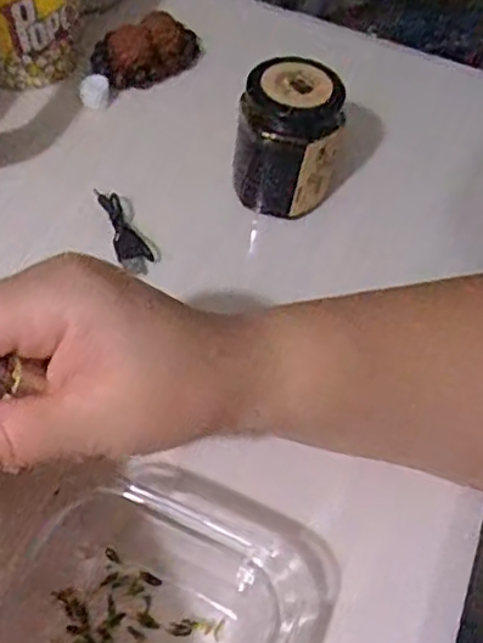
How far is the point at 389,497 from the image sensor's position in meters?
0.370

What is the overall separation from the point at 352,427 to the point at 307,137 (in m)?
0.191

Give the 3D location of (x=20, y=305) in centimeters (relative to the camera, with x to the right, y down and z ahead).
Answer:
(-7.4, -0.5, 24.2)

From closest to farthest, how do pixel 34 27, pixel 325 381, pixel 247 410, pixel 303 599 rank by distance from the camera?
pixel 247 410
pixel 325 381
pixel 303 599
pixel 34 27

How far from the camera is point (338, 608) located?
13.64 inches

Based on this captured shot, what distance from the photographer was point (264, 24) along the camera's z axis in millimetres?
636

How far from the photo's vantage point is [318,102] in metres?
0.426

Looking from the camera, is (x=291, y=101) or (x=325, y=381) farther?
(x=291, y=101)

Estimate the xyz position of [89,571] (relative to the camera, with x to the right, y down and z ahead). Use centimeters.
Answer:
(-7.0, 11.5, 33.6)

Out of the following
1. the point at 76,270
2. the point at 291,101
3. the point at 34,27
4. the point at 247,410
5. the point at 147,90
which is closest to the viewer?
the point at 76,270

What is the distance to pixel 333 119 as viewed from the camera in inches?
17.39

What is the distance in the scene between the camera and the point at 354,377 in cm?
32.1

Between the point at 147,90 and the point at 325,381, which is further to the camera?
the point at 147,90

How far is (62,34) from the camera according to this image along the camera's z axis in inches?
20.58

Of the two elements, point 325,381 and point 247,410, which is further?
point 325,381

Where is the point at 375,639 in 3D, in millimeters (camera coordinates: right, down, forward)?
(62, 148, 342)

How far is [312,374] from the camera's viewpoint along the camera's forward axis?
309mm

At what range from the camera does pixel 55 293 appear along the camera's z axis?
0.246 m

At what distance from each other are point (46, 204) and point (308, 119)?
209 millimetres

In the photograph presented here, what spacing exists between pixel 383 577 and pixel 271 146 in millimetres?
252

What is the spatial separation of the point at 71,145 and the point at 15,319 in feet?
1.070

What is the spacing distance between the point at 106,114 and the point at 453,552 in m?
0.381

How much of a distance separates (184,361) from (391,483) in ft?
0.515
